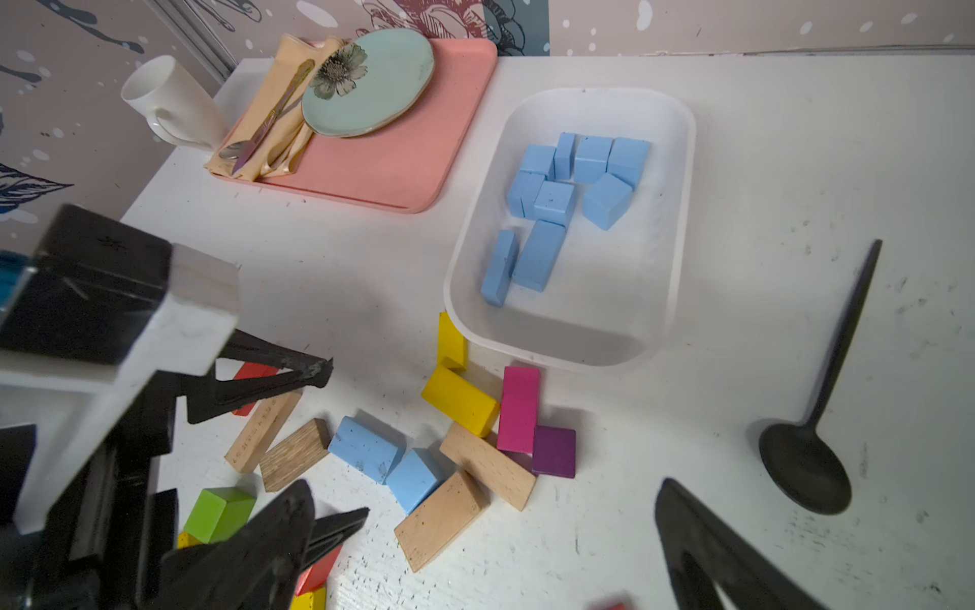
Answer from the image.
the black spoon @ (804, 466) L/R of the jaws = right
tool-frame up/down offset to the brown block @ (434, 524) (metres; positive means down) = 0.147
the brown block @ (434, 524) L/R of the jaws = left
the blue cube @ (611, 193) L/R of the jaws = right
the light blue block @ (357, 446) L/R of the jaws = left
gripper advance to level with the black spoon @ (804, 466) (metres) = 0.088
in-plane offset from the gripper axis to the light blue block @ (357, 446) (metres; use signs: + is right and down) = (-0.108, 0.141)
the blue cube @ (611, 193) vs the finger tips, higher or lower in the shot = higher
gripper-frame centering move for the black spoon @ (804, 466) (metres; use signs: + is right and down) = (0.200, 0.095)
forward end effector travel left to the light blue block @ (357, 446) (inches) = 5.6
